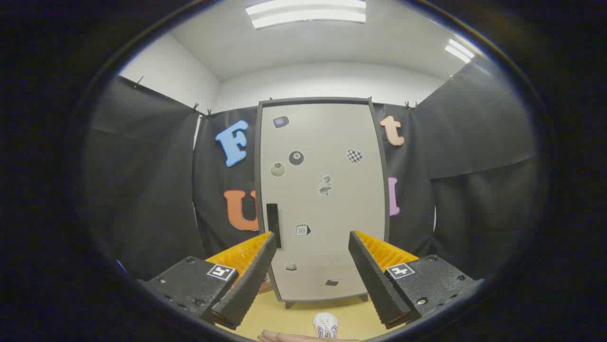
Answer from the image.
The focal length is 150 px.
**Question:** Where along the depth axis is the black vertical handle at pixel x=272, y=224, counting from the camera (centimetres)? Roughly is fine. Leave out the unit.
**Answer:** 43

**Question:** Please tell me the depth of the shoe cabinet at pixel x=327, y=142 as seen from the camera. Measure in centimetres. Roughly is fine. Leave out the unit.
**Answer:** 47

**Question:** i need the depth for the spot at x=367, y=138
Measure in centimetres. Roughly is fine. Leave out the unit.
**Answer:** 47

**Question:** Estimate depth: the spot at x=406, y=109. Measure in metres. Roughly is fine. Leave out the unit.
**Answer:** 1.07

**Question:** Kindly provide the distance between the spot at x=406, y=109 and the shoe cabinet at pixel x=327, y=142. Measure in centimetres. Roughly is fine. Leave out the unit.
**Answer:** 119

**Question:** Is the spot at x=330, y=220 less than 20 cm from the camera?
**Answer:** No.

